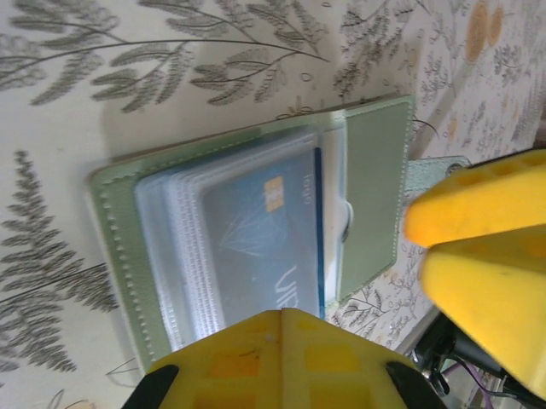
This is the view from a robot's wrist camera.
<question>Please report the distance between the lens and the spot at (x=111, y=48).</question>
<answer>7.8 cm</answer>
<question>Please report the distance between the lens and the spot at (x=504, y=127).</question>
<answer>36.0 cm</answer>
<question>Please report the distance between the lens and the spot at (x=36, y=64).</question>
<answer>6.9 cm</answer>
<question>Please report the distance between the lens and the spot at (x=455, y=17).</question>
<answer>20.3 cm</answer>
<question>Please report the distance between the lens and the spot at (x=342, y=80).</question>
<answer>14.2 cm</answer>
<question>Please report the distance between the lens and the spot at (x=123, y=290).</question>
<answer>9.5 cm</answer>
